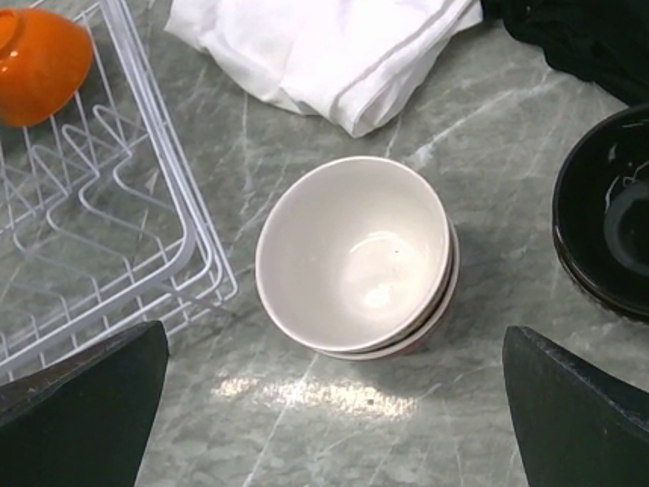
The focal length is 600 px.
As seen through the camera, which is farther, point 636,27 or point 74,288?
point 74,288

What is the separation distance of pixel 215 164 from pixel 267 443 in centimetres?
23.2

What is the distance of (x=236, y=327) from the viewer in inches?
17.10

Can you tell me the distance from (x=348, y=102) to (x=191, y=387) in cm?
23.5

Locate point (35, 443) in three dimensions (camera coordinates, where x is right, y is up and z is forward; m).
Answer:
(-0.045, -0.031, 0.092)

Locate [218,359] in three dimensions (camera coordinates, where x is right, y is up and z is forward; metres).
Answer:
(-0.076, -0.084, 0.430)

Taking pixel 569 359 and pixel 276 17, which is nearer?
pixel 569 359

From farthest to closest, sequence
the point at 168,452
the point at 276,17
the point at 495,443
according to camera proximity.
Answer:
the point at 276,17
the point at 168,452
the point at 495,443

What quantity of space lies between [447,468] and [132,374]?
0.886 feet

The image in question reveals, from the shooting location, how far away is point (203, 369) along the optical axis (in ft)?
1.413

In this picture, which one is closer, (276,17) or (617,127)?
(617,127)

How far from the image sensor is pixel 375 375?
38.6 cm

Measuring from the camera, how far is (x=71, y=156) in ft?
1.842

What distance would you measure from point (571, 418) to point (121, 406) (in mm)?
89

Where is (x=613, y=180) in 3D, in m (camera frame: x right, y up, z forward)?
(0.160, 0.035, 0.323)

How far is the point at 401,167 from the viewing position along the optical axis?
1.101 ft

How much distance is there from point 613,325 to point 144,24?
506mm

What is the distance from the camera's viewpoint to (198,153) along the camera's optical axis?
1.677 ft

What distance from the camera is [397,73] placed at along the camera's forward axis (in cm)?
43.5

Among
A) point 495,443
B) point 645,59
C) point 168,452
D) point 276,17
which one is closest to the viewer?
point 495,443

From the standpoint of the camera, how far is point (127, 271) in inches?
19.22

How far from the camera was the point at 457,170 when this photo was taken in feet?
1.390

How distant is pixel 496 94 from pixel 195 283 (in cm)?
26.7
